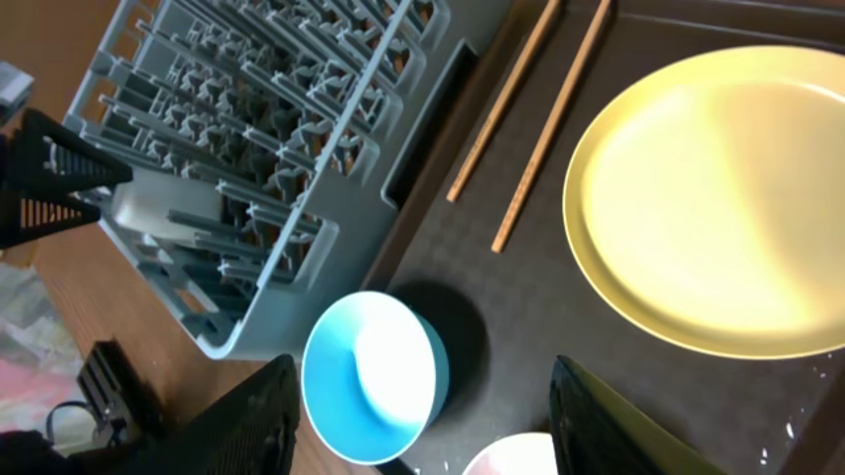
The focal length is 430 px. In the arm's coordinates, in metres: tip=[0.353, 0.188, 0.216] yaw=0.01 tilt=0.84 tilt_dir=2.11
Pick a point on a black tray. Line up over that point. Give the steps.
Black tray: at (515, 309)
Going straight down, the gripper lands at: (586, 369)
Offset right in the image ≈ -0.046 m
Offset up in the image ≈ 0.040 m
Image right, in the arm's axes = (cos(yaw), sin(yaw)) = (cos(0.01), sin(0.01)) = (1.000, 0.010)
Image up, in the arm's axes = (-sin(yaw), cos(yaw)) = (-0.010, 1.000)
Move = offset right * image right + offset up * image up = -0.046 * (1.000, 0.010) + 0.040 * (-0.010, 1.000) = (-0.046, 0.040) m
New position = tip + move = (0.353, 0.188) + (-0.046, 0.040) = (0.307, 0.228) m
Distance to move = sqrt((-0.046)^2 + 0.040^2) = 0.061 m
Lined up already (within 0.02 m)? 0.061 >= 0.02, so no
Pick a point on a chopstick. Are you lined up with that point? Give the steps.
Chopstick: at (559, 107)
Going straight down, the gripper lands at: (586, 369)
Offset right in the image ≈ -0.001 m
Offset up in the image ≈ 0.187 m
Image right, in the arm's axes = (cos(yaw), sin(yaw)) = (cos(0.01), sin(0.01)) = (1.000, 0.010)
Image up, in the arm's axes = (-sin(yaw), cos(yaw)) = (-0.010, 1.000)
Move = offset right * image right + offset up * image up = -0.001 * (1.000, 0.010) + 0.187 * (-0.010, 1.000) = (-0.003, 0.187) m
New position = tip + move = (0.353, 0.188) + (-0.003, 0.187) = (0.350, 0.375) m
Distance to move = sqrt((-0.003)^2 + 0.187^2) = 0.187 m
Lined up (within 0.02 m)? 0.187 >= 0.02, so no
